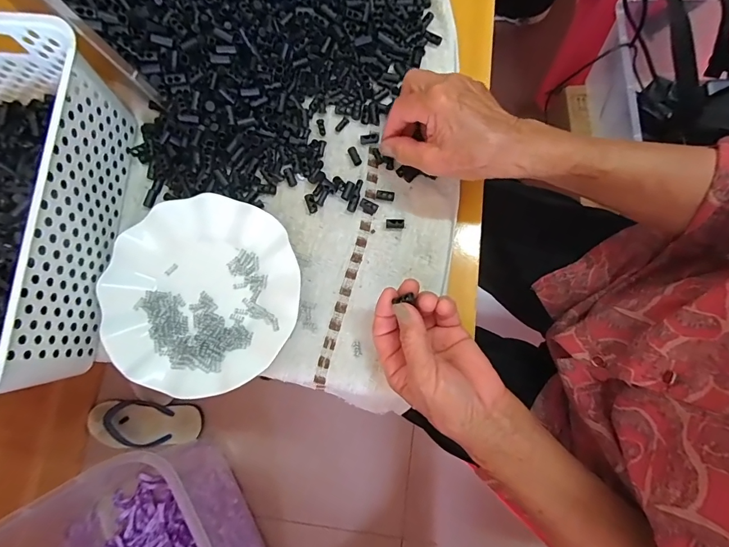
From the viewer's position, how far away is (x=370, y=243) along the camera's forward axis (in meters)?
0.393

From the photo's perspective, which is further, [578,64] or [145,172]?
[578,64]

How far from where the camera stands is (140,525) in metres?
0.765

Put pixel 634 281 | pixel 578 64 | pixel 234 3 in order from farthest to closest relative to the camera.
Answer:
pixel 578 64
pixel 634 281
pixel 234 3

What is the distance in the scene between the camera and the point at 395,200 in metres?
0.399

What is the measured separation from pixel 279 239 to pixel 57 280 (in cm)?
18.2

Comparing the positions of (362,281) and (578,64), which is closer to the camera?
(362,281)

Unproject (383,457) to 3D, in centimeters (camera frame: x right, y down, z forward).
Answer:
(4.3, 41.8, 89.6)

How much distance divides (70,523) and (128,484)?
12.3 cm

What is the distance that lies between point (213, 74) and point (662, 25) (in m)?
0.699

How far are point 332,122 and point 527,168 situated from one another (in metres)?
0.205

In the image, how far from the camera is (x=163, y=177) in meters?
0.398

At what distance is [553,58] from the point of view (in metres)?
0.890

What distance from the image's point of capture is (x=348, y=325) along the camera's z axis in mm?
378

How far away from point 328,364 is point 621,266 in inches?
12.84

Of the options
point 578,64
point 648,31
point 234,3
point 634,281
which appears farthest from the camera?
point 578,64

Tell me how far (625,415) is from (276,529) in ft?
2.338

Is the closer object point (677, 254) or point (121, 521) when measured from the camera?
point (677, 254)

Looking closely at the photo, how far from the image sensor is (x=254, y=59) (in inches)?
15.89

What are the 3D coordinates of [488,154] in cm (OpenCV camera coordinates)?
(10.0, -9.6, 31.7)

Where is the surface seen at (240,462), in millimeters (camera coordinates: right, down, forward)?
(-256, 389, 812)

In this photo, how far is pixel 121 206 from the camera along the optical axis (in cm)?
39.4

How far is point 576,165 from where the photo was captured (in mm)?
319
